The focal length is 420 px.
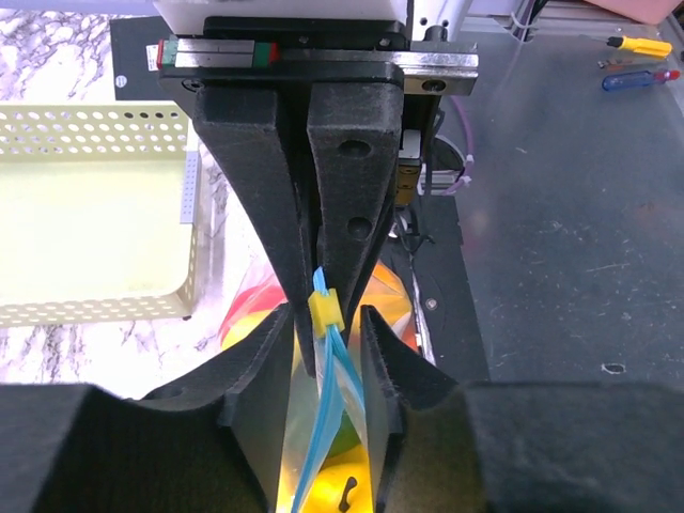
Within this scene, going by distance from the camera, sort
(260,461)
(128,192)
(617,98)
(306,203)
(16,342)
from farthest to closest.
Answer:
(617,98)
(128,192)
(16,342)
(306,203)
(260,461)

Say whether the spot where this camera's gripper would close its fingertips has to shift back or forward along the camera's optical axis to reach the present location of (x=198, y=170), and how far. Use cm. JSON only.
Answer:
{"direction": "forward", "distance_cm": 24.2}

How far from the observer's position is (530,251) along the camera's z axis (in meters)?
0.482

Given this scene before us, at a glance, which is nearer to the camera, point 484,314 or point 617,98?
point 484,314

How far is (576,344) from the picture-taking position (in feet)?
1.434

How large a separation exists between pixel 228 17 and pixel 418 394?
9.6 centimetres

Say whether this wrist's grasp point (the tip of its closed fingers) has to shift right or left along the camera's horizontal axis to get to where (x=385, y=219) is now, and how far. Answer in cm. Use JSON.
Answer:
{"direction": "right", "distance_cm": 2.1}

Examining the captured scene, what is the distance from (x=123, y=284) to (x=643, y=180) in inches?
25.35

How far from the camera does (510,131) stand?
562 mm

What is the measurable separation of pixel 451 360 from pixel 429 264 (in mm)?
106

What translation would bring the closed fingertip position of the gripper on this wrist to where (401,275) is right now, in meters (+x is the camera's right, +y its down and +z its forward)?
(0.067, -0.004, 0.302)

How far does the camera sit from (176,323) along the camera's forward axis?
0.405 metres

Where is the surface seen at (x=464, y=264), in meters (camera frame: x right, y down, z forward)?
(0.132, 0.003, 0.465)

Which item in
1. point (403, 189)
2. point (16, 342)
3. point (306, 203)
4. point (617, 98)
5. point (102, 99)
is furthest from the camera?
point (617, 98)

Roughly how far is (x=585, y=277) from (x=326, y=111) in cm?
47.1

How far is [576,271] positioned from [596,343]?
3.28 inches

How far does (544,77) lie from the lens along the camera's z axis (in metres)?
0.618

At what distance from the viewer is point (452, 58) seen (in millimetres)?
104

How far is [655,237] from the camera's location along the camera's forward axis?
508 mm

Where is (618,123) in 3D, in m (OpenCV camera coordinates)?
(0.389, -0.197, 0.590)

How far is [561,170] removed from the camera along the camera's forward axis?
1.774 feet

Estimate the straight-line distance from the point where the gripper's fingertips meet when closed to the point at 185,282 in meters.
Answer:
0.232

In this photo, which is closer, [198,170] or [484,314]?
[198,170]

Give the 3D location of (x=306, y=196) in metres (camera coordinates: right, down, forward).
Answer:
(-0.012, -0.020, 0.129)

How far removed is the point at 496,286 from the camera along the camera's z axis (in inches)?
18.00

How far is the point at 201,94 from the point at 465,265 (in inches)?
15.86

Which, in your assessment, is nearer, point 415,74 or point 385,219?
point 415,74
